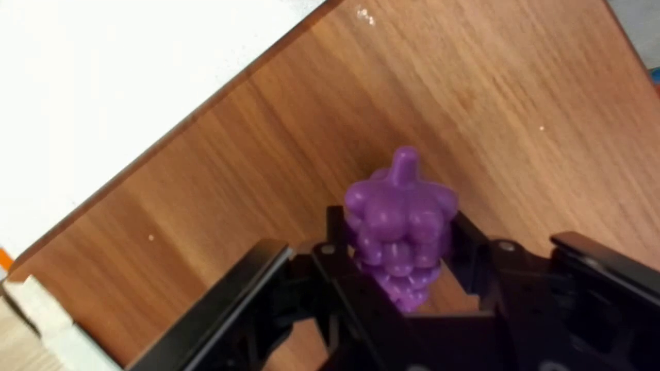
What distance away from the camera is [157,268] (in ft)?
0.685

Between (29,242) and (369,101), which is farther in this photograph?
(29,242)

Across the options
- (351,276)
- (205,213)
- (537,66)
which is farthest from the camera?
(205,213)

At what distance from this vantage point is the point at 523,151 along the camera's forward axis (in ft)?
0.583

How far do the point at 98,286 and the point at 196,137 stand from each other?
0.107 m

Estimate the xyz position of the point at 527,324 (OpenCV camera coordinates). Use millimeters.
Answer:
(42, 30, 82)

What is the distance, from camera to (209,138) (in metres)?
0.189

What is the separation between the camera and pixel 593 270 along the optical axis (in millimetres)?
109

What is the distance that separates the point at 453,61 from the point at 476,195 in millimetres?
64

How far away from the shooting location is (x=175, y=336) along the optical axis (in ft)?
0.283

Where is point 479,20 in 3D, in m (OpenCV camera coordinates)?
(0.065, -0.073, 0.166)

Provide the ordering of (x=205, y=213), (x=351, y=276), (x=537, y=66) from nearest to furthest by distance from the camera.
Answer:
1. (x=351, y=276)
2. (x=537, y=66)
3. (x=205, y=213)

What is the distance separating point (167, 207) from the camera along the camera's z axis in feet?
0.655

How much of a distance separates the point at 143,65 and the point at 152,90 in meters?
0.012

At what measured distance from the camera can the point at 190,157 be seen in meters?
0.192

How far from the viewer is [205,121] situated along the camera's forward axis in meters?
0.187

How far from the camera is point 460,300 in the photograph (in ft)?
0.651

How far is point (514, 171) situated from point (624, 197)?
0.053 meters

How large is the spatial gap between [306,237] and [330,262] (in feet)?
0.265

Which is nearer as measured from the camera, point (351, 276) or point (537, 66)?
point (351, 276)

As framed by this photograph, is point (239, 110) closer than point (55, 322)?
Yes

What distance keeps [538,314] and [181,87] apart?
0.175 m

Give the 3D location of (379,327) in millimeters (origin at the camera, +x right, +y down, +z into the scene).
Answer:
(10, 30, 81)
